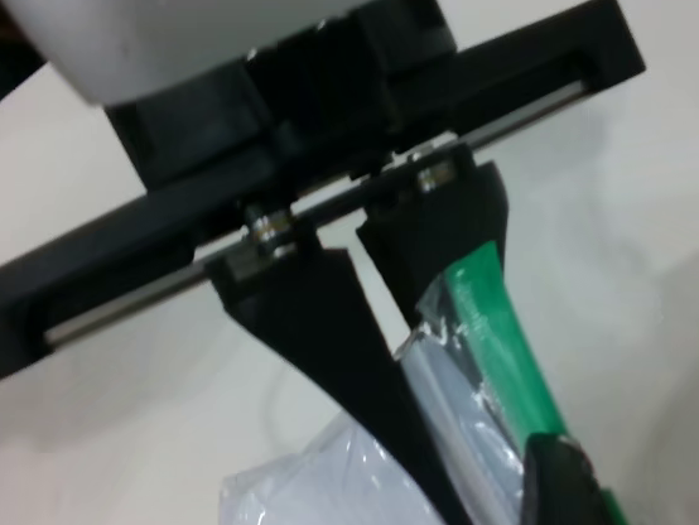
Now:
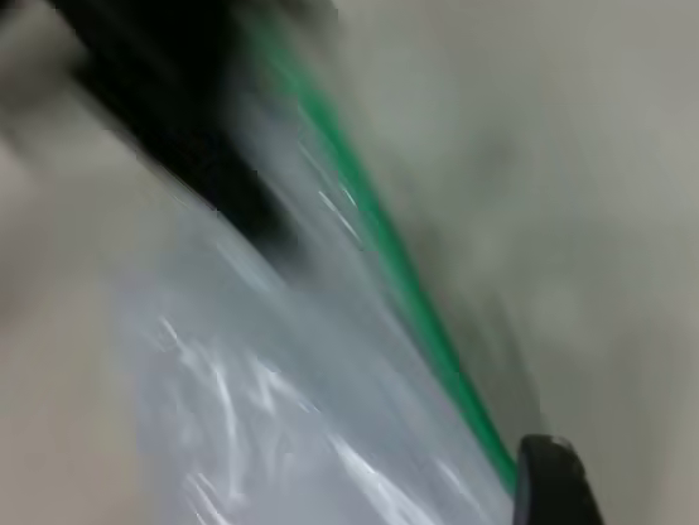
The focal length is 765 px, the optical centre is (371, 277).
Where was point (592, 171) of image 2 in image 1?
out of view
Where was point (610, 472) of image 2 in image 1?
out of view
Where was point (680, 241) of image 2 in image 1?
out of view
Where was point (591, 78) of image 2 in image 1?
out of view
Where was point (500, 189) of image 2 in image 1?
out of view
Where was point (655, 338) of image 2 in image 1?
out of view
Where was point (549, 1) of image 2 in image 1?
out of view
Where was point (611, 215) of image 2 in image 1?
out of view
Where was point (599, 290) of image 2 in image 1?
out of view
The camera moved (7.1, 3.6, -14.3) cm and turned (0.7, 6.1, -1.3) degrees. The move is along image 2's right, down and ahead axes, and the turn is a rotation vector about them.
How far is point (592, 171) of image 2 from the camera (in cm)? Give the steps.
Same point in image 1: out of view, so can't triangulate
Estimated depth ≈ 38.7 cm
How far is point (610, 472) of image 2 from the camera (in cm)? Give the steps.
Same point in image 1: out of view, so can't triangulate
Estimated depth ≈ 32.4 cm
